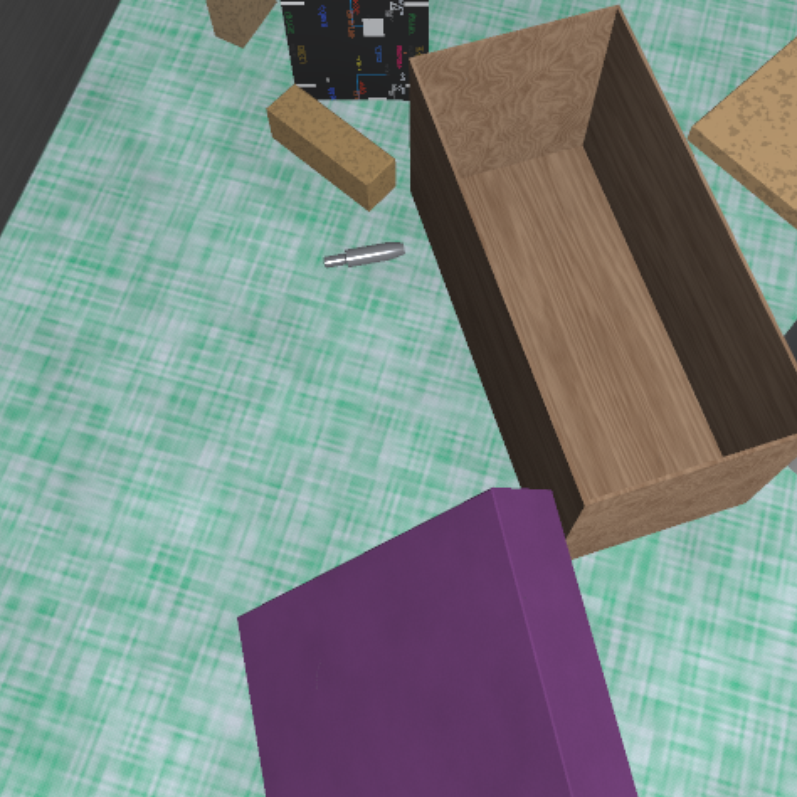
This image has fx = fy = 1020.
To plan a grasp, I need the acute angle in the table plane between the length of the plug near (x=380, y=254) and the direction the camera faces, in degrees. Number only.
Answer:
81
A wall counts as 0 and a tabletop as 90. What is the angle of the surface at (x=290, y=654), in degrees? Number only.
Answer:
42
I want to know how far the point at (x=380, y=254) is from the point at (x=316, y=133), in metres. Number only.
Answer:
0.067
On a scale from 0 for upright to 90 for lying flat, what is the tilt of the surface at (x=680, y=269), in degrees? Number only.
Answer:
0
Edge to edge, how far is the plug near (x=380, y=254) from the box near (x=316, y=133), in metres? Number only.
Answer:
0.021
